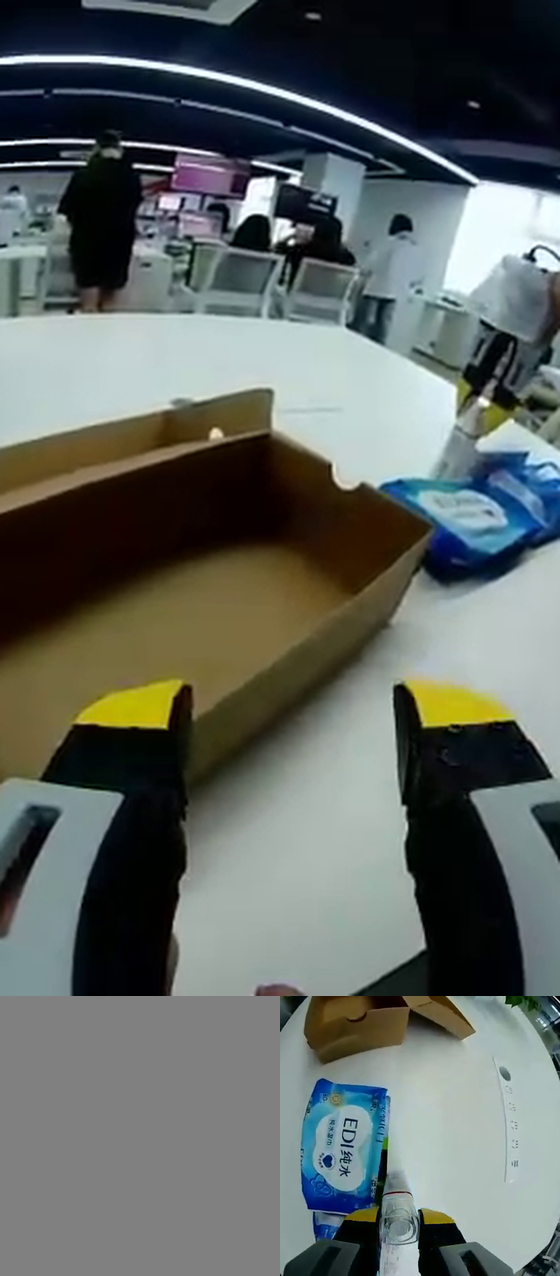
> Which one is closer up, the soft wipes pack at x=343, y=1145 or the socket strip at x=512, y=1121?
soft wipes pack
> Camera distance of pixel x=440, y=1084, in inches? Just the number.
9.3
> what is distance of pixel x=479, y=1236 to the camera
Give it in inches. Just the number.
9.1
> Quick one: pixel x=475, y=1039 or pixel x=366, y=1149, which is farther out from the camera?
pixel x=475, y=1039
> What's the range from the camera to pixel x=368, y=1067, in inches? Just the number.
8.2
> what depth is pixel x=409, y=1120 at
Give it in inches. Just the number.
8.5
